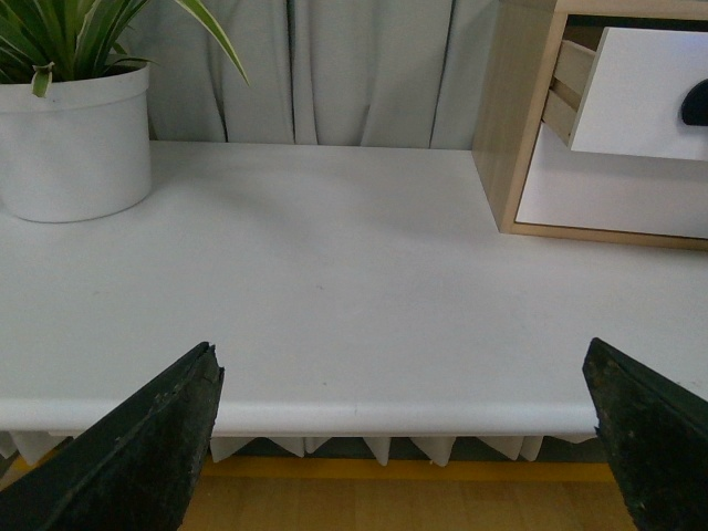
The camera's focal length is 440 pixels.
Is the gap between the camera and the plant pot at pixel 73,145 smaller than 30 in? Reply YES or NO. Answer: YES
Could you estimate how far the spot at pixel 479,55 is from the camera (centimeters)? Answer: approx. 57.6 cm
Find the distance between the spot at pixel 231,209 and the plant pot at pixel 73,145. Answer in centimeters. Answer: approx. 15.5 cm
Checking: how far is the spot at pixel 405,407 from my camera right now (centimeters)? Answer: approx. 26.5 cm
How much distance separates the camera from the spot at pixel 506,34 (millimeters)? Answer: approx. 485 mm
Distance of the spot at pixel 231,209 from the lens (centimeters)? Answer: approx. 48.0 cm
